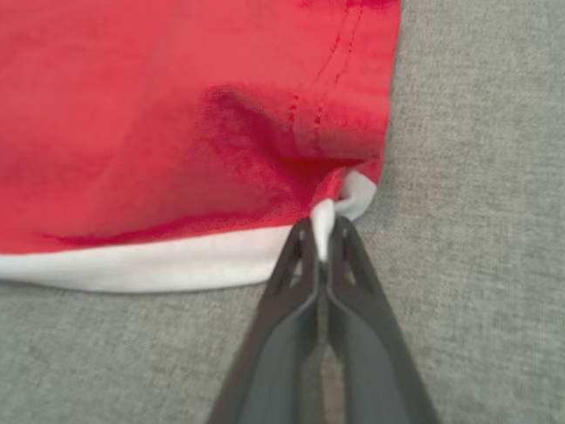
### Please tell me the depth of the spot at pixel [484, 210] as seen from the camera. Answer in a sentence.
From the lens, the spot at pixel [484, 210] is about 9.3cm away.

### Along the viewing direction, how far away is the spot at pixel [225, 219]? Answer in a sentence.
The distance from the camera to the spot at pixel [225, 219] comes out to 10.1cm.

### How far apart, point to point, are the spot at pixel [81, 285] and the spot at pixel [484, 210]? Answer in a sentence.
As the crow flies, the spot at pixel [81, 285] to the spot at pixel [484, 210] is 9.4cm.

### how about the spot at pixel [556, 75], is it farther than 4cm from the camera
yep

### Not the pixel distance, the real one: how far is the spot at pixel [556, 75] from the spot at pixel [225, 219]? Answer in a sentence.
Taking depth into account, the spot at pixel [556, 75] and the spot at pixel [225, 219] are 9.4cm apart.

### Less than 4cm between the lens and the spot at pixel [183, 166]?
nope

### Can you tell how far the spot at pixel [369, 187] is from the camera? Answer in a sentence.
In camera coordinates, the spot at pixel [369, 187] has a depth of 9.7cm.

